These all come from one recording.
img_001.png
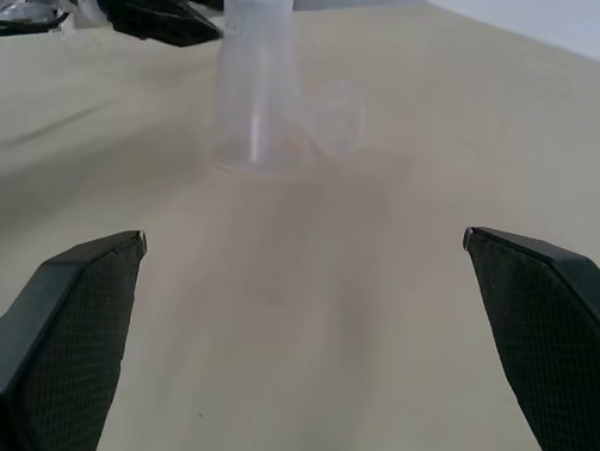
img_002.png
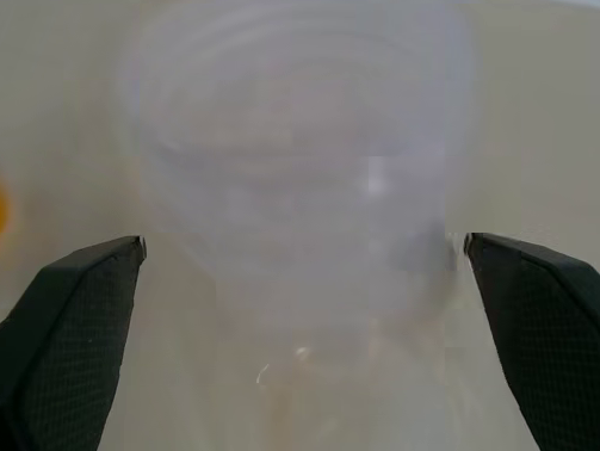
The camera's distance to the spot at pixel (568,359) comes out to 6.9 cm.
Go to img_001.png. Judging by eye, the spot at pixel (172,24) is 31.0 cm from the camera.
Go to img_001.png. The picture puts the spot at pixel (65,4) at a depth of 32.9 cm.
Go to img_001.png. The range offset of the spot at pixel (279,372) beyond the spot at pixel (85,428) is 13.4 cm.
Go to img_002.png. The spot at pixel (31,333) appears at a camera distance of 6.1 cm.
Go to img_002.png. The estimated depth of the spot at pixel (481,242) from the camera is 9.8 cm.
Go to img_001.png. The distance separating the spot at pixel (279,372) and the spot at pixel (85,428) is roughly 14.0 cm.
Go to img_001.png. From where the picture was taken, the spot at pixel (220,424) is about 18.6 cm away.
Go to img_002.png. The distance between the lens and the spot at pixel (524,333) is 8.1 cm.
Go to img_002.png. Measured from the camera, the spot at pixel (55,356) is 6.2 cm away.
